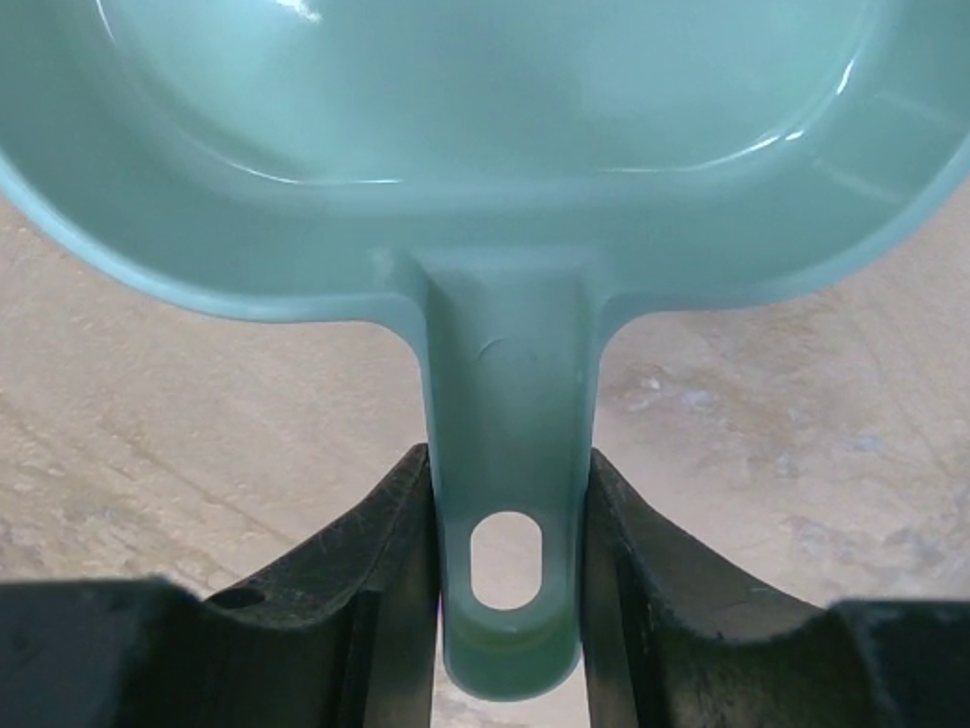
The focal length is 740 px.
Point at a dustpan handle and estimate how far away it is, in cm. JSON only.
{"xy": [512, 349], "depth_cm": 10.9}
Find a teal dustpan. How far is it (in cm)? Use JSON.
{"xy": [496, 140], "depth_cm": 11.8}
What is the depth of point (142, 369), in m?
0.20
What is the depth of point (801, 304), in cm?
19.3
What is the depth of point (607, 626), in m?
0.09
